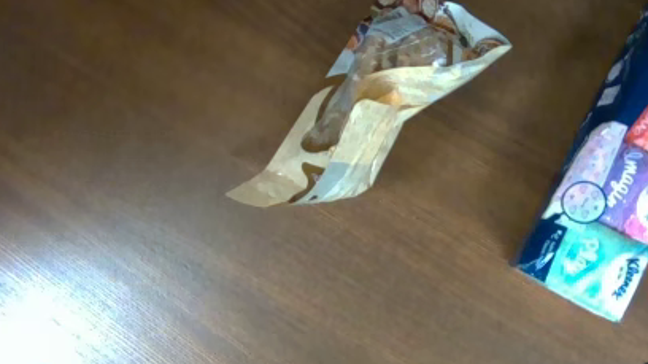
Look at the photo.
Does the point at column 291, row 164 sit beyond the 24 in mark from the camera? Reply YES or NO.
NO.
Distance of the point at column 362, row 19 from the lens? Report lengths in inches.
16.4 in.
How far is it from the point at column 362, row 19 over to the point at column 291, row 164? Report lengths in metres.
0.129 m.
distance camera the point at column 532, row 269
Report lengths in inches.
12.6 in.
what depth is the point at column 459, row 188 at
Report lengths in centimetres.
38.7 cm.
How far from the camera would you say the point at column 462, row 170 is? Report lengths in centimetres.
38.8 cm.
